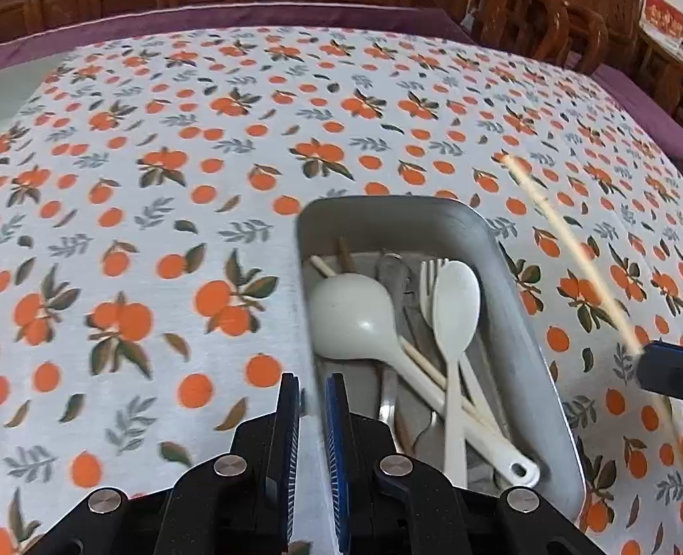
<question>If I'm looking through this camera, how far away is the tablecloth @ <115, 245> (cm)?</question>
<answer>Roughly 26.8cm.</answer>
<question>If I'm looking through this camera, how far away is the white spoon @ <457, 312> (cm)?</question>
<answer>Roughly 25.0cm.</answer>
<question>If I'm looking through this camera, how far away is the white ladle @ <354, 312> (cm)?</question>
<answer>Roughly 22.4cm.</answer>
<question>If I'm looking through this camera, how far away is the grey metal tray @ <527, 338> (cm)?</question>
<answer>Roughly 21.5cm.</answer>
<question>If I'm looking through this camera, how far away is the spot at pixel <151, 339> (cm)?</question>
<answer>Roughly 22.9cm.</answer>
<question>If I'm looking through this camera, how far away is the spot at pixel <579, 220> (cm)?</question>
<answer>Roughly 35.7cm.</answer>
